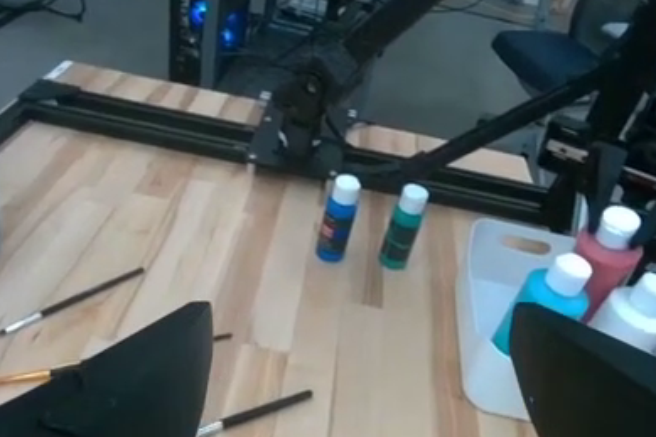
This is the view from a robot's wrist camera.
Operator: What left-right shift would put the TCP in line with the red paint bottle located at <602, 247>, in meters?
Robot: Right by 0.210 m
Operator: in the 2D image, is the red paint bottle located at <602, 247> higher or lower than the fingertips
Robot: Higher
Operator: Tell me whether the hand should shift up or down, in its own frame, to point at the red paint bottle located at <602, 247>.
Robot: Down
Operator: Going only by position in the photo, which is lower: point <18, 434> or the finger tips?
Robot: Point <18, 434>
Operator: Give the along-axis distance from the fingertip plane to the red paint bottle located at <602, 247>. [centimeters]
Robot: 30.7 cm
